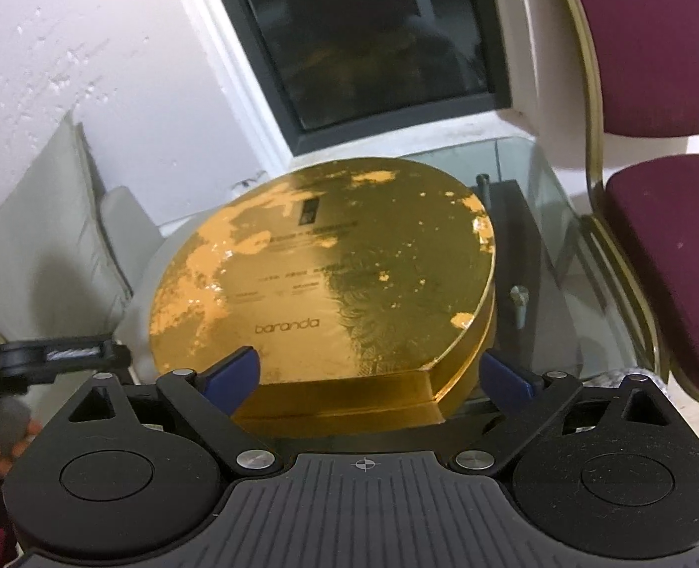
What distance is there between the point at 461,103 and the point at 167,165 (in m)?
0.60

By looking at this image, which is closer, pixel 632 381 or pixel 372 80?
pixel 632 381

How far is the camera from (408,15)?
55.4 centimetres

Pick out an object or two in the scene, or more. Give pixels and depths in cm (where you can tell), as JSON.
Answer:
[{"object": "maroon chair", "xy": [680, 263], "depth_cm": 29.5}, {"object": "round gold box", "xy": [322, 272]}]

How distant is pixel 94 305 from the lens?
0.60 meters

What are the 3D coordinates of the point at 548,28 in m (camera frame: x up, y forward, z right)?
(0.398, 0.415, 0.305)

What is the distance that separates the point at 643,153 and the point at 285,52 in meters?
0.70

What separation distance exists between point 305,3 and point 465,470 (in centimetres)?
75.8

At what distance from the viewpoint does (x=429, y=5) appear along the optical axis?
0.53m

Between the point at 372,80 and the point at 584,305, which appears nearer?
the point at 584,305

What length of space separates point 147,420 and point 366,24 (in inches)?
28.66

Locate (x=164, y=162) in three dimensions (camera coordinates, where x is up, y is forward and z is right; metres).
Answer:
(0.242, 0.663, -0.379)

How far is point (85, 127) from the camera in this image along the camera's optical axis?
0.61 metres

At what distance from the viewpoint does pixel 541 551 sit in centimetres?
3.5

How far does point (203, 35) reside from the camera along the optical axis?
1.676 ft

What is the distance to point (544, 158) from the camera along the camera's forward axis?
0.56m

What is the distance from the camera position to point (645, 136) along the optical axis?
0.41 metres

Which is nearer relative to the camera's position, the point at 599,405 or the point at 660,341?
the point at 599,405
